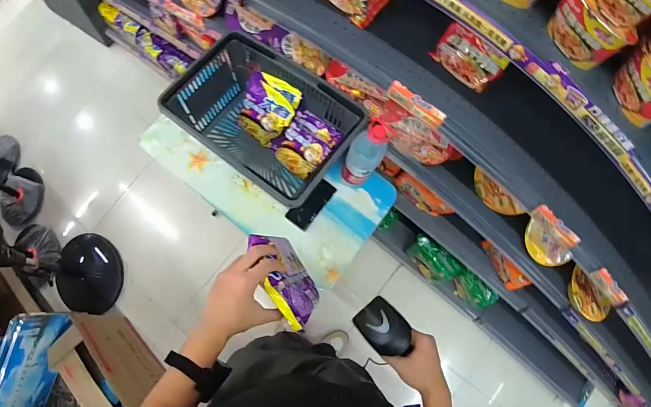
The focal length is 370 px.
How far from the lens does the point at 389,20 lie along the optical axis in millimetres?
749

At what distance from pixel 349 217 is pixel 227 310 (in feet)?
2.082

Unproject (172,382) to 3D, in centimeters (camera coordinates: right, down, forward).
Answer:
(-19.5, 23.1, 40.3)

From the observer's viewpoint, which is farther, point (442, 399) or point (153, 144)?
point (153, 144)

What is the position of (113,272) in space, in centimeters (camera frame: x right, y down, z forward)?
(-90.9, 29.1, 136.8)

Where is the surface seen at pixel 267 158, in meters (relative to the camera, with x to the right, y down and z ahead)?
(-0.172, -0.135, 1.080)

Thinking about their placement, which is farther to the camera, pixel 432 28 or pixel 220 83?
pixel 220 83

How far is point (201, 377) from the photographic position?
0.434 meters

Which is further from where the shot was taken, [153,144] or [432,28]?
[153,144]

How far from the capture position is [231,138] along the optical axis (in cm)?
108.8

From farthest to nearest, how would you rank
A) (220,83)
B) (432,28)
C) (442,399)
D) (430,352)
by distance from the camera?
(220,83) → (432,28) → (430,352) → (442,399)

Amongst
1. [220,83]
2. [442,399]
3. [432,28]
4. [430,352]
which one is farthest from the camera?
[220,83]

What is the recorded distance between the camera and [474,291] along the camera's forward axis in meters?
1.261

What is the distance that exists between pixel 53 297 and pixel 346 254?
132.3cm

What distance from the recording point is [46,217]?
1408 millimetres

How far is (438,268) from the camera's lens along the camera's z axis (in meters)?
1.287

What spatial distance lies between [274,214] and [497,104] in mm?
654

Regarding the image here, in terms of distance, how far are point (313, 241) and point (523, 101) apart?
2.179 ft

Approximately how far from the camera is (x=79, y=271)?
1.402 meters

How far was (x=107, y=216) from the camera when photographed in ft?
5.160

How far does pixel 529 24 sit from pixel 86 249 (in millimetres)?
1911

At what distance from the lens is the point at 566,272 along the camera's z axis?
85.5 cm

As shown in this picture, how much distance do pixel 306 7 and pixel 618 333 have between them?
1.250m
